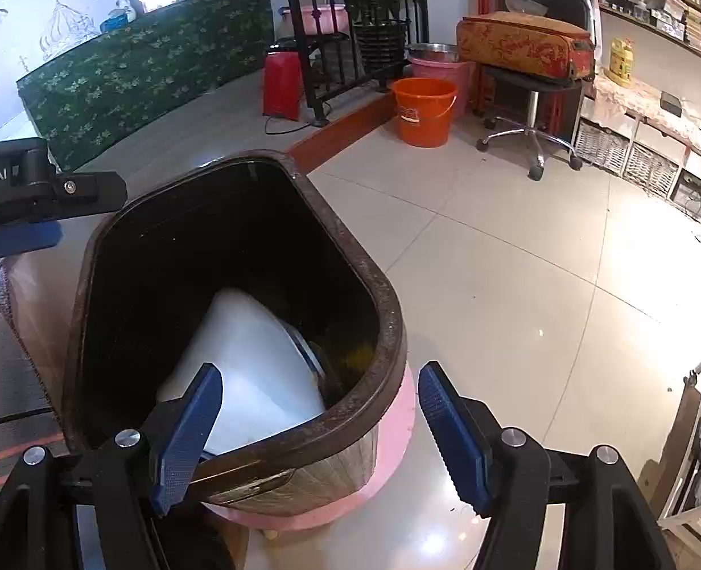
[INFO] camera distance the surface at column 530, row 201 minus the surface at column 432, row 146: -11.2 inches
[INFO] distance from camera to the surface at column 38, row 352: 6.5 inches
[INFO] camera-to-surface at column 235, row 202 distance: 13.1 inches
